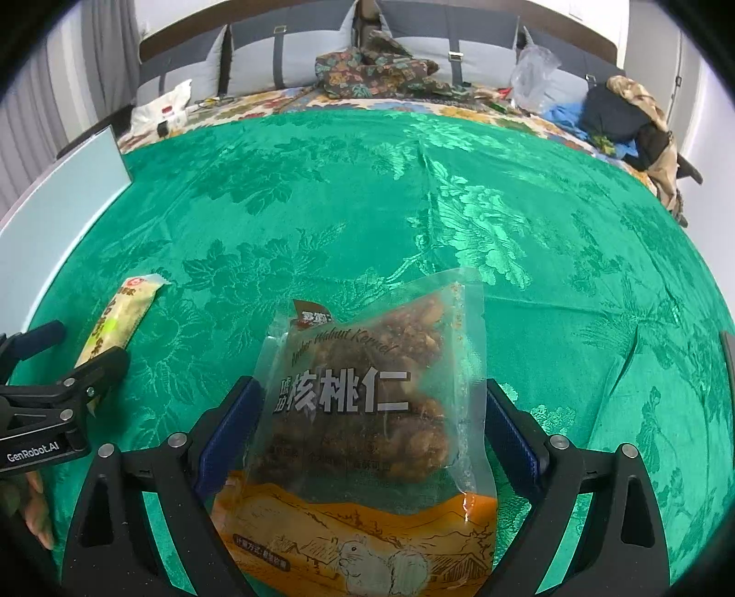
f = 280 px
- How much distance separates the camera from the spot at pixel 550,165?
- I'd say 10.5 inches.
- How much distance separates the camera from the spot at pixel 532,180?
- I'd say 9.2 inches.
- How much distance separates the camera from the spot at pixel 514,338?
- I'd say 5.1 inches.
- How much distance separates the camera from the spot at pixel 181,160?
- I'd say 11.5 inches.
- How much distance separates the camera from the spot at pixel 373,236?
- I'd say 6.9 inches.
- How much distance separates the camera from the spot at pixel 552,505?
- I'd say 1.6 inches.
